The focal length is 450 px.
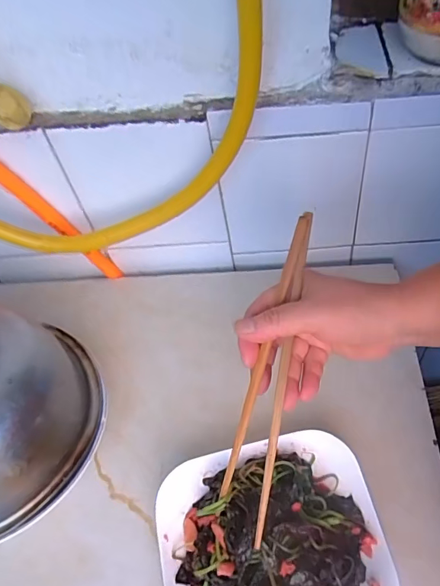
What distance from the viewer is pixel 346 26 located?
1.529 feet

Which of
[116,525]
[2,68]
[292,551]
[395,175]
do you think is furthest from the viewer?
[395,175]

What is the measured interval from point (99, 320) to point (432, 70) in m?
0.424

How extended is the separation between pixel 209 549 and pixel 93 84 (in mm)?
409

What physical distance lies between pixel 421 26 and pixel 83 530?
0.514 metres

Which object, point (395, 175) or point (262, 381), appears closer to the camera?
point (262, 381)

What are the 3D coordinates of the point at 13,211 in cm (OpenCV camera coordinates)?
(-21.2, -7.7, 53.9)

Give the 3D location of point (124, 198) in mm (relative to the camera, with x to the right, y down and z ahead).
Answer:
(-96, -91, 524)

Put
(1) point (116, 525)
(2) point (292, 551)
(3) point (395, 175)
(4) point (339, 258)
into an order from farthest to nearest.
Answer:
(4) point (339, 258), (3) point (395, 175), (1) point (116, 525), (2) point (292, 551)

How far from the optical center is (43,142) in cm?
48.3

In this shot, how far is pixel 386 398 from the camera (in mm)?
438

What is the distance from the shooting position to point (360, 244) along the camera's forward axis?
0.558m

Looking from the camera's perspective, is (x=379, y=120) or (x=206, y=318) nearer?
(x=379, y=120)

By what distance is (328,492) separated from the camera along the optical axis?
372 mm

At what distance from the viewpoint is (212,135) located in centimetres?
46.2

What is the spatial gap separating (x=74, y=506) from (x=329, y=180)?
1.359 ft

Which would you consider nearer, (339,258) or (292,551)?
(292,551)

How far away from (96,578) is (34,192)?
0.380 metres

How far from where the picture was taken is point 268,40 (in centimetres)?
40.4

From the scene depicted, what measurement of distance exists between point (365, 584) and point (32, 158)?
494 millimetres

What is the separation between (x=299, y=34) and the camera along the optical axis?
0.403 metres

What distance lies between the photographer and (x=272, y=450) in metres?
0.313

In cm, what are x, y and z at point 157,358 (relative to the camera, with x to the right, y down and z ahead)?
(-6.5, 7.9, 50.8)
